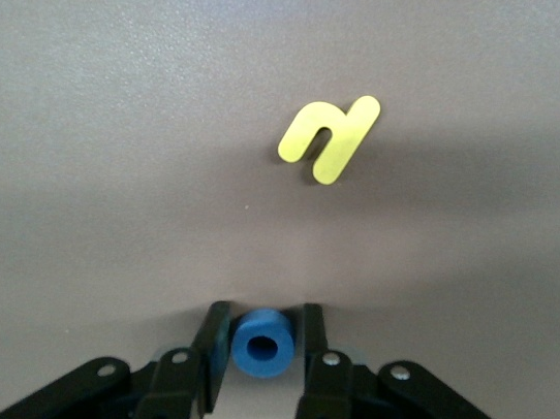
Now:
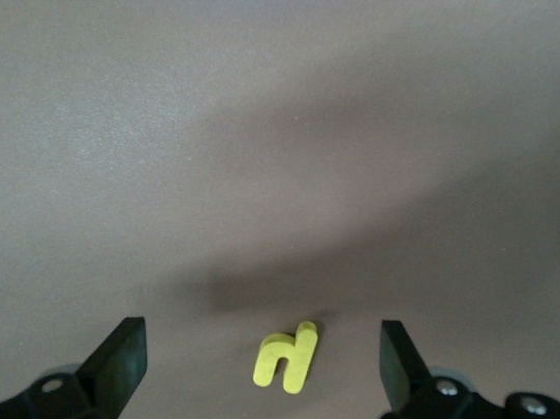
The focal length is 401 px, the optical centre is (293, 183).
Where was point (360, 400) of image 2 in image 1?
[397, 228]
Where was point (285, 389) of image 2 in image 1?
[315, 176]
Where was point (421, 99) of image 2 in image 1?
out of view
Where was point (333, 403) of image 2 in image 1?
[363, 221]
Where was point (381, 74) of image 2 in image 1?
out of view
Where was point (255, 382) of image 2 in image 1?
[279, 154]
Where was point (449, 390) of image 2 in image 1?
on the gripper
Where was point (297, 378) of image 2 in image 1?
[335, 161]
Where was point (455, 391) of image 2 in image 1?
on the gripper
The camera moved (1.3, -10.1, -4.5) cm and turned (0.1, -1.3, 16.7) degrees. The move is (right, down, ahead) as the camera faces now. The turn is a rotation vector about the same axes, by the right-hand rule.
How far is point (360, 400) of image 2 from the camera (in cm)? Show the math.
Match in image 1: (397, 228)
Lens distortion: small
Without the rotation = (397, 228) rotated by (-0.1, 1.3, -16.7) degrees = (415, 196)
Shift in y = 196 - 400 = -204 px
Pixels from centre = 196 - 183 = 13 px
Depth = (focal length * move down - pixels from centre * move ahead) / shift = (401 * (-10.1) - 13 * (-4.5)) / (-204) = (-4050.1 - (-58.5)) / (-204) = -3991.6 / (-204) = 19.6 cm
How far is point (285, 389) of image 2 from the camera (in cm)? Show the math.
Match in image 1: (315, 176)
Lens distortion: small
Without the rotation = (315, 176) rotated by (-0.1, 1.3, -16.7) degrees = (321, 169)
Shift in y = 169 - 389 = -220 px
Pixels from centre = 169 - 183 = -14 px
Depth = (focal length * move down - pixels from centre * move ahead) / shift = (401 * (-10.1) - (-14) * (-4.5)) / (-220) = (-4050.1 - 63) / (-220) = -4113.1 / (-220) = 18.7 cm
